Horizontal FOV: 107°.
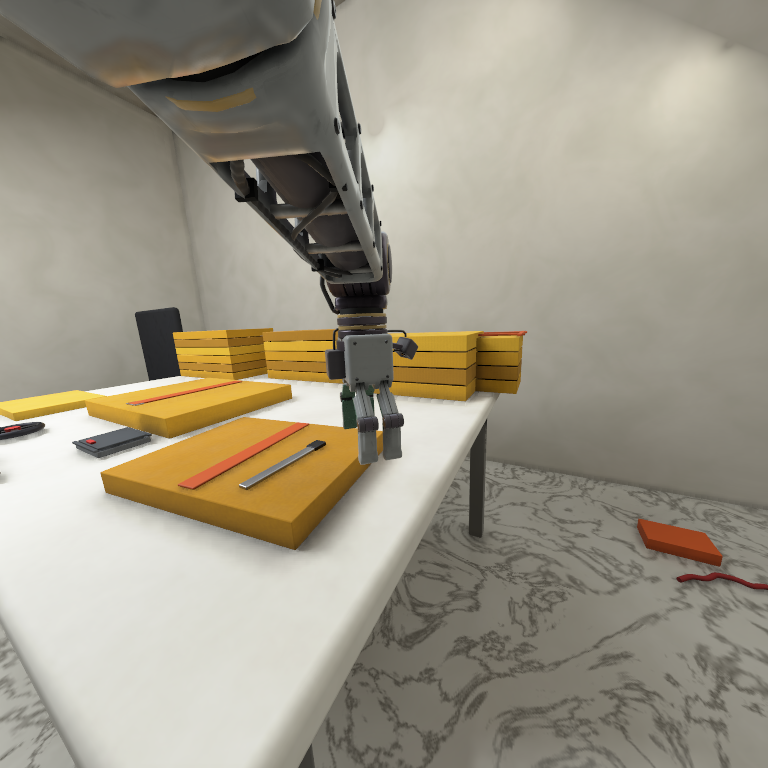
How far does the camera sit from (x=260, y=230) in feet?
8.521

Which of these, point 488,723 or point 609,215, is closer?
point 488,723

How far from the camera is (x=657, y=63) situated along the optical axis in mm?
1282

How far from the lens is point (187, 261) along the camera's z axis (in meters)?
3.088

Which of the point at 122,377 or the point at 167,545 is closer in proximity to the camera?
the point at 167,545

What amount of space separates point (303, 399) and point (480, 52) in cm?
212.9

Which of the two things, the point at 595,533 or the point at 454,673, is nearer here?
the point at 454,673

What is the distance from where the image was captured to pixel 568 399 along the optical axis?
171.3 centimetres

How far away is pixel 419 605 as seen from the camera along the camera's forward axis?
3.320 ft

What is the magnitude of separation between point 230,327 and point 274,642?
3.342 metres

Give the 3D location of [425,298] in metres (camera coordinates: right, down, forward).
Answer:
(0.291, -0.600, 2.002)

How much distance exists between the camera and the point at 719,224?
1.292m

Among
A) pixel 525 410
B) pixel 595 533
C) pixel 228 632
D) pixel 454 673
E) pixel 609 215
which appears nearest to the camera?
pixel 228 632

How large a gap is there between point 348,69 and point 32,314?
9.602 feet

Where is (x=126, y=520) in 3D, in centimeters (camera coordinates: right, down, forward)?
(-37.5, 19.9, 41.5)

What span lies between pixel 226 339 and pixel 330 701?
5.071 feet

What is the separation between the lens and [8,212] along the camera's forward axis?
2046 millimetres

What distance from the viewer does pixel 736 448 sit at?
141.3 centimetres

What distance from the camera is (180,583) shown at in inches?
12.06

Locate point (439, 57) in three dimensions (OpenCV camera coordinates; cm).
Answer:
(32.6, -191.5, 167.2)

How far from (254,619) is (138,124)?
164.07 inches

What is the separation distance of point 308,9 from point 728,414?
2182mm

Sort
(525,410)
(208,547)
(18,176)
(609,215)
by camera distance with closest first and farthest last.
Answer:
(208,547), (609,215), (525,410), (18,176)
